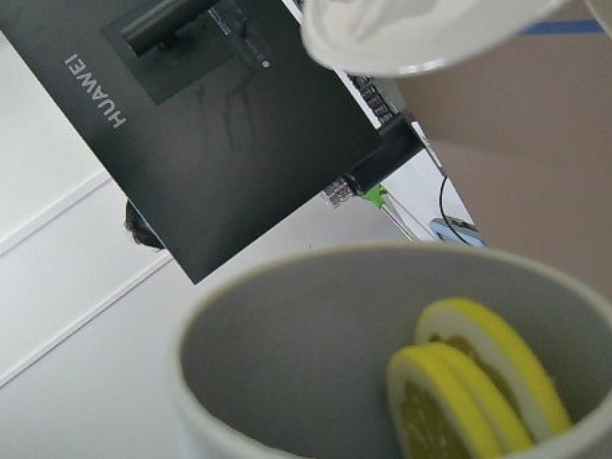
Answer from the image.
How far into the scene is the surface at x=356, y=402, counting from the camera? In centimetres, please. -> About 14.7cm
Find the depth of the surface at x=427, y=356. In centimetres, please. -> About 12.6cm
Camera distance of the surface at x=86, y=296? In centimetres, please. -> About 263.6cm
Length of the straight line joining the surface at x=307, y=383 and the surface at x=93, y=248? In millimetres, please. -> About 2610mm
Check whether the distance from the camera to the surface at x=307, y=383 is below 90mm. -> Nope
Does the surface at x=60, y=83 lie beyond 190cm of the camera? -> Nope
